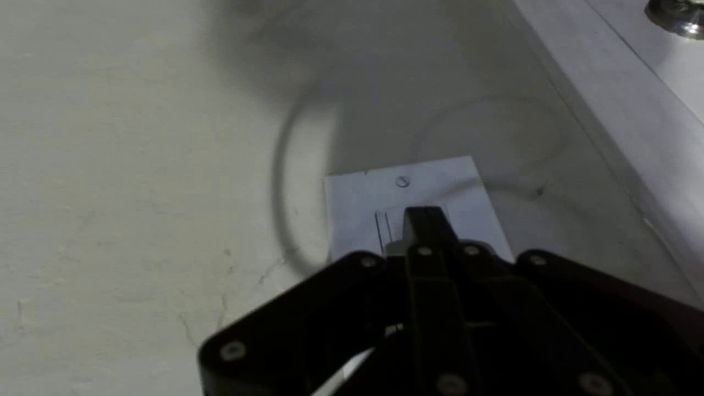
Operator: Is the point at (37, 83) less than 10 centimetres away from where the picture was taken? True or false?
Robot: false
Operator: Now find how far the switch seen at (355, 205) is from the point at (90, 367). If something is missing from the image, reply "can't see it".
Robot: 13.1 centimetres
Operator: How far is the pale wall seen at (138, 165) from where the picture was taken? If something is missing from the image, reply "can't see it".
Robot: 23.4 centimetres
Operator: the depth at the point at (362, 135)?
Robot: 23.5 centimetres
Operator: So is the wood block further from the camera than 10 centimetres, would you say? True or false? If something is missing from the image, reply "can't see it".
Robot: can't see it
